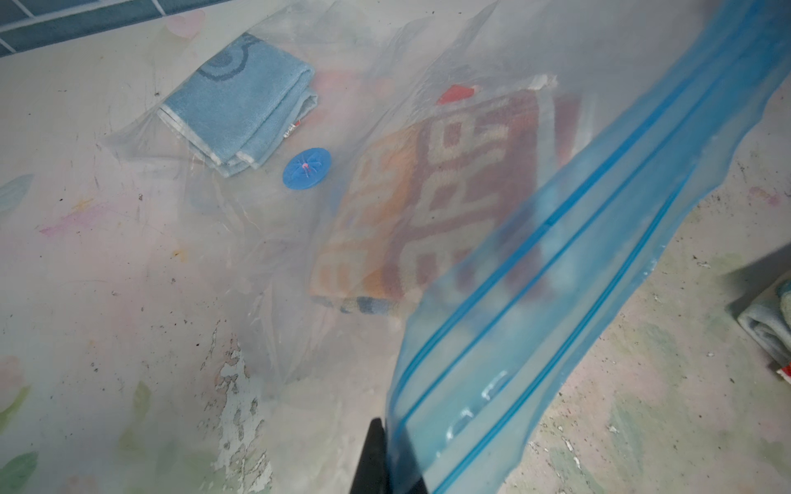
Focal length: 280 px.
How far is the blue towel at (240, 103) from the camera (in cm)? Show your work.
Actual size: about 14.0 cm
Opposite edges: (196, 150), (289, 54)
Apparent size = sqrt((289 - 196)^2 + (150 - 54)^2) = 134 px
Depth = focal length * actual size / apparent size = 280 * 14.0 / 134 = 29.3 cm
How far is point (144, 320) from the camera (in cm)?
26.3
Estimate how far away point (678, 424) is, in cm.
23.0
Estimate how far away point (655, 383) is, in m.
0.24
